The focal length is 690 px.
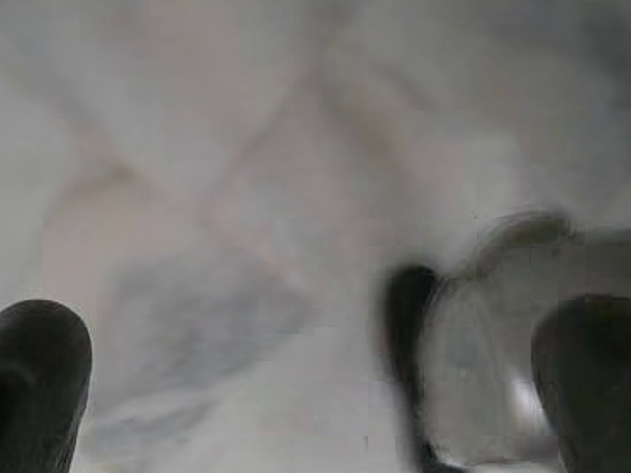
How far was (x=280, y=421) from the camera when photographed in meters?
0.58

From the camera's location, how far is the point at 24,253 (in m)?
0.59

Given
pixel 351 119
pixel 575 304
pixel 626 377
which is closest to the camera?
pixel 626 377

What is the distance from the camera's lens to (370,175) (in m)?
0.58

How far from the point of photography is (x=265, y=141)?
22.90 inches

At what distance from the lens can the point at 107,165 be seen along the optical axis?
1.914 ft

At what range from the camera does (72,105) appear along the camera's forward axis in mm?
582

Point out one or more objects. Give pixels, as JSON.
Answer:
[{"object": "pale marble floor", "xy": [224, 95]}]

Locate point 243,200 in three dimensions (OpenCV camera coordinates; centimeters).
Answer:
(-6.1, -2.9, 58.3)

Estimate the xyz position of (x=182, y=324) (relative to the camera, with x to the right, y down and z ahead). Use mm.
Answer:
(-114, 76, 584)

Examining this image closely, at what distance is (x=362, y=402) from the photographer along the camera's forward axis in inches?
22.89

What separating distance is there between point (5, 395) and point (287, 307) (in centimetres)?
51.5

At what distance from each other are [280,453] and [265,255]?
171 millimetres

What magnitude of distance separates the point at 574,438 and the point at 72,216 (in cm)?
55.1

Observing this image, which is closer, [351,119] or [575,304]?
[575,304]

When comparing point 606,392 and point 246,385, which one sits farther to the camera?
point 246,385

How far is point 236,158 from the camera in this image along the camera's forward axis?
1.910 feet

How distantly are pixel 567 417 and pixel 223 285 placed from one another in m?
0.50
